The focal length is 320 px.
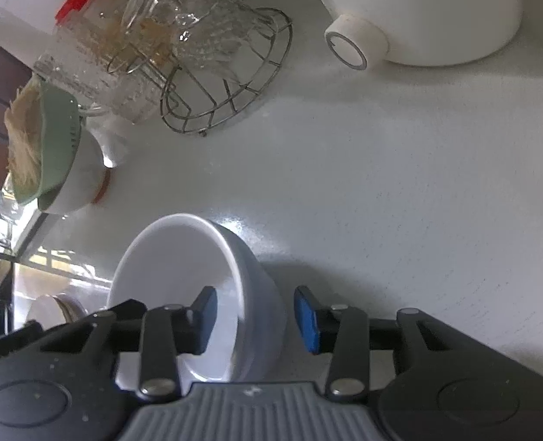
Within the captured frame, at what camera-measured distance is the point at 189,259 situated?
179 mm

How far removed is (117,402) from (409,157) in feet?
0.625

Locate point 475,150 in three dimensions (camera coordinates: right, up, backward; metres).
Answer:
(0.123, 0.041, -0.160)

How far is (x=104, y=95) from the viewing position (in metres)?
0.323

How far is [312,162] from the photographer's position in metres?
0.218

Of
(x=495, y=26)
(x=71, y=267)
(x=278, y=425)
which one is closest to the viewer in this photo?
(x=278, y=425)

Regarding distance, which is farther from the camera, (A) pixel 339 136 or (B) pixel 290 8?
(B) pixel 290 8

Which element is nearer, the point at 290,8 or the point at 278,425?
the point at 278,425

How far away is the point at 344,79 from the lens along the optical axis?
22.3 cm

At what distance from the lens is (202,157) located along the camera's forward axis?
27.9 cm

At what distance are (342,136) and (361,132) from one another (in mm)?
14

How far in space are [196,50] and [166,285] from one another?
171 millimetres

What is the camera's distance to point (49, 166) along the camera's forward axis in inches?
10.23

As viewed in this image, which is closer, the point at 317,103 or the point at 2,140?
the point at 317,103

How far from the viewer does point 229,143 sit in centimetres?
26.6

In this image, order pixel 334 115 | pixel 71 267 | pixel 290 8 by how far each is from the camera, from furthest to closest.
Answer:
pixel 71 267
pixel 290 8
pixel 334 115

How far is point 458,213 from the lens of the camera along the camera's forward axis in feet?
0.516

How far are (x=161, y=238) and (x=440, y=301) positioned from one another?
0.158 m

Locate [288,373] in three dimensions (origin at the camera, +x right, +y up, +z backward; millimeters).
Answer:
(11, -93, -178)

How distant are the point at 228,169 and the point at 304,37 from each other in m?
0.143

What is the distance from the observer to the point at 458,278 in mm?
148

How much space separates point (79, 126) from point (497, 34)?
40.3 cm

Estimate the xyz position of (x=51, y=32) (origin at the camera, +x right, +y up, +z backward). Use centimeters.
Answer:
(-33.6, 29.1, -34.1)
